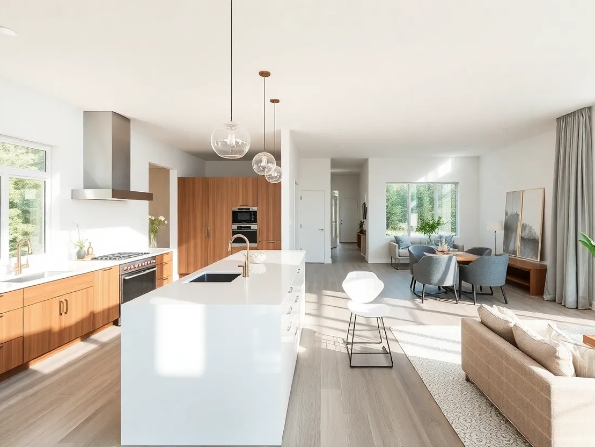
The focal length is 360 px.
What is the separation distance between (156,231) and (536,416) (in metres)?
5.96

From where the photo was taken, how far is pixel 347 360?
3.40m

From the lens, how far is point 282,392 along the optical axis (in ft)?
7.03

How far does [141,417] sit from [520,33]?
3.86 metres

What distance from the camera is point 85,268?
3940 mm

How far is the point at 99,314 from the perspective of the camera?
4.12 m

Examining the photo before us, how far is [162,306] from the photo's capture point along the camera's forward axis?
2.11 metres

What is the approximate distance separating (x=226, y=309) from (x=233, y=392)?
485 mm

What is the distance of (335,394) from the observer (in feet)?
9.03

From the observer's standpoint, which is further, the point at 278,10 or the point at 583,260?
the point at 583,260

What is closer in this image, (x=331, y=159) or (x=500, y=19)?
(x=500, y=19)

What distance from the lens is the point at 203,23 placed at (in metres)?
2.71

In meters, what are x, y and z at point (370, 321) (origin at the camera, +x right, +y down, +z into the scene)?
(0.94, 1.27, 4.64)

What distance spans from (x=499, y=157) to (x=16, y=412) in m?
9.20

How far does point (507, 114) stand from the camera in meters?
5.26

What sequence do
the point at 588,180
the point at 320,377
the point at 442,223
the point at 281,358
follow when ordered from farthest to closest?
1. the point at 442,223
2. the point at 588,180
3. the point at 320,377
4. the point at 281,358

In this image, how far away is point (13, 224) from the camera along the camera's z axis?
12.5 feet

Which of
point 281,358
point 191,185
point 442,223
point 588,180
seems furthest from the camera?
point 442,223

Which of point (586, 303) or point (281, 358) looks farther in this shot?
point (586, 303)

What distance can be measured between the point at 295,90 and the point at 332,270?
525 cm

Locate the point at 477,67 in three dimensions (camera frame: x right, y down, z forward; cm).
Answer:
(179, -154, 354)

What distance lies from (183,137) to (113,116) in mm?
1846

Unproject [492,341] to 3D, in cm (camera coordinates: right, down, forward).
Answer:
(130, 78, 238)
